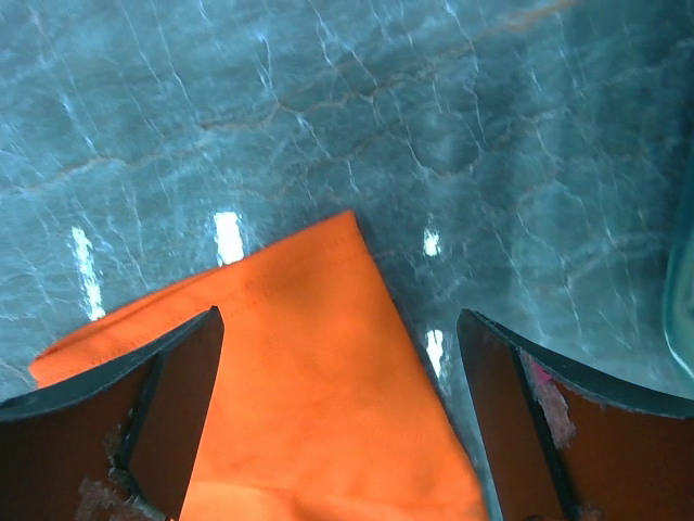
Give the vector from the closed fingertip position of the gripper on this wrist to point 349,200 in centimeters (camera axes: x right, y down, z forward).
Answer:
(0.4, -4.4, 1.1)

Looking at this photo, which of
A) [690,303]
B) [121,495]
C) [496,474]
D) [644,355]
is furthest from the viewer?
[644,355]

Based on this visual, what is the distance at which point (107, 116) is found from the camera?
159 millimetres

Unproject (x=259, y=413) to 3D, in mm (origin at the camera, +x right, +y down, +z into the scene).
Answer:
(-38, 67, 186)

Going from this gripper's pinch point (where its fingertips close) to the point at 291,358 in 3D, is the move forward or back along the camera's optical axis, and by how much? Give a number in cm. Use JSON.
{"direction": "forward", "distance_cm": 2.8}

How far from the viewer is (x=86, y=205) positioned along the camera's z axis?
0.169 m

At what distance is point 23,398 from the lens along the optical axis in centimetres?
7.7

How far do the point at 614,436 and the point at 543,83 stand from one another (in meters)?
0.122

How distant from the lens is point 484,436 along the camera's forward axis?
0.126 metres

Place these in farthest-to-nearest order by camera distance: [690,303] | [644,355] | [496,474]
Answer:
1. [644,355]
2. [690,303]
3. [496,474]

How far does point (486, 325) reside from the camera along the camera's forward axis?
0.125 metres

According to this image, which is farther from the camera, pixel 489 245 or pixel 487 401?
pixel 489 245

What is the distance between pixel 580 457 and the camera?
0.074 meters

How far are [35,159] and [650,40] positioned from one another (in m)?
0.227

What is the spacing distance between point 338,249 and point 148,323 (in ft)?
0.291

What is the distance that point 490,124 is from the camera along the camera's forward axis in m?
0.149

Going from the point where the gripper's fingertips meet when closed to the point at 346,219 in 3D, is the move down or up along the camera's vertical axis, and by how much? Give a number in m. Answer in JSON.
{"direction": "up", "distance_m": 0.037}

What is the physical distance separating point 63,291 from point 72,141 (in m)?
0.063

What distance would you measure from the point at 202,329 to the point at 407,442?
0.107 m

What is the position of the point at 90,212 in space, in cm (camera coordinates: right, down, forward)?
(-10.2, -2.0, 16.9)

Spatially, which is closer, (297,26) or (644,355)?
(297,26)

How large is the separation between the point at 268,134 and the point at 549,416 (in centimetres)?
12.6

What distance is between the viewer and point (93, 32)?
0.496 ft

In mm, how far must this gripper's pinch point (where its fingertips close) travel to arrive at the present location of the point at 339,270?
24

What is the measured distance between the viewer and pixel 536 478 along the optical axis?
9.2cm

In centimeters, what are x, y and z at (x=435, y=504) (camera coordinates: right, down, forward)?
(4.2, 11.1, 19.3)

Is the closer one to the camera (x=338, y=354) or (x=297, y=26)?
(x=297, y=26)
